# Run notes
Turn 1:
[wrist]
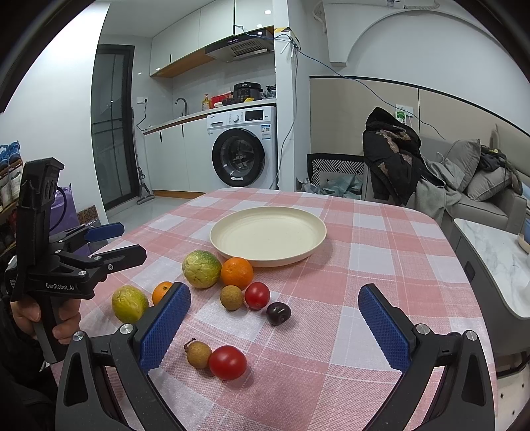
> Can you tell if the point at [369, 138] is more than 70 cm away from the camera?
yes
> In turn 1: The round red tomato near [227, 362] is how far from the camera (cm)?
13.1
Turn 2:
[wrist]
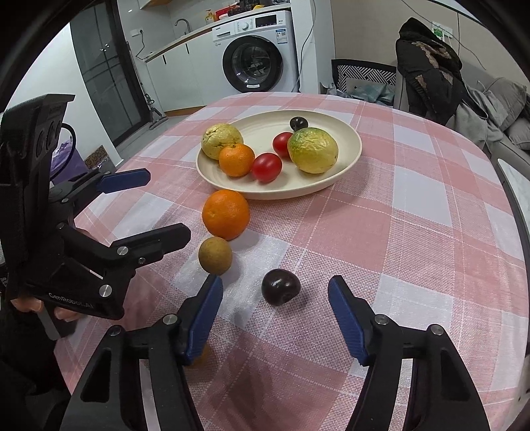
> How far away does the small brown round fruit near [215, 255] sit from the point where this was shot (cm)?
14.2
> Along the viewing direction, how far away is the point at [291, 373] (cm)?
10.6
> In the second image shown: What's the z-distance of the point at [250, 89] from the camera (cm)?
127.5
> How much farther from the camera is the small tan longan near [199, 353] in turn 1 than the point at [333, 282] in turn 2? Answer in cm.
4.0
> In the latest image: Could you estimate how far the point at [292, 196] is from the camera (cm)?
17.8
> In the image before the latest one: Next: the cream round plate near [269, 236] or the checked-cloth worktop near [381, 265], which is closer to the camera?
checked-cloth worktop
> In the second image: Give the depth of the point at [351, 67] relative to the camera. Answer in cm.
139.5
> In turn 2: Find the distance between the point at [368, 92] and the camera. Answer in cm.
144.7
